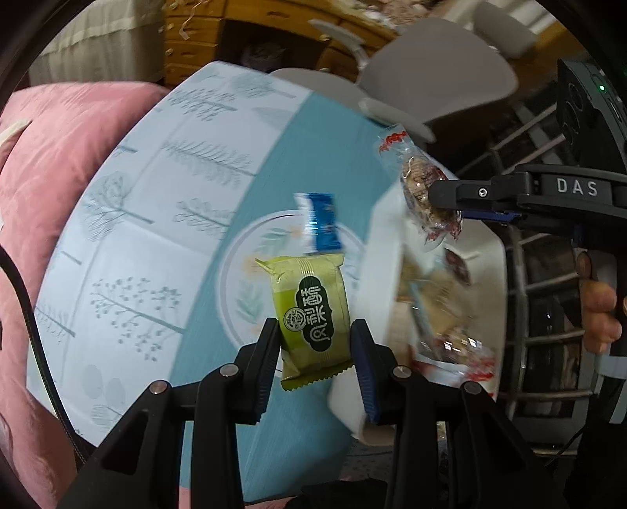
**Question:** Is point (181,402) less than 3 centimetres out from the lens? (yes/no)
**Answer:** No

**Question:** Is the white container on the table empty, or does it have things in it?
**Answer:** The white container has wrapped items in it.

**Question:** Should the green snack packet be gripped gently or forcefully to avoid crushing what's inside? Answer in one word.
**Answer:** Gently

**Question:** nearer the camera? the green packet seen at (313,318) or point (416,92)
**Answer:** The green packet seen at (313,318)

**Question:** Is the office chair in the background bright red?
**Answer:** No, the chair is grey.

